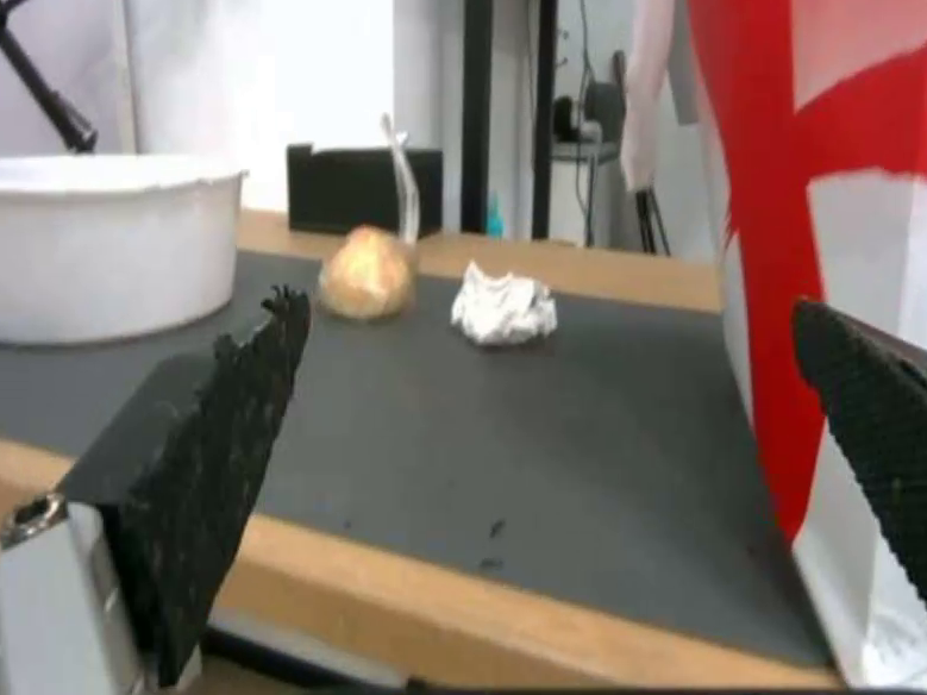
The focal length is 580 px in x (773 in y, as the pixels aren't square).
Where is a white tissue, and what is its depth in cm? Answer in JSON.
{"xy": [509, 310], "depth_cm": 46.7}
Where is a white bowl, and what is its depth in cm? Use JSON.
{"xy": [73, 250], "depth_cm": 40.4}
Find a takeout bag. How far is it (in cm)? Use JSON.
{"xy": [882, 30], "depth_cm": 17.2}
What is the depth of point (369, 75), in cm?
96.1
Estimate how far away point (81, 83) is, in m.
1.10
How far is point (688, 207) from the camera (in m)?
2.92
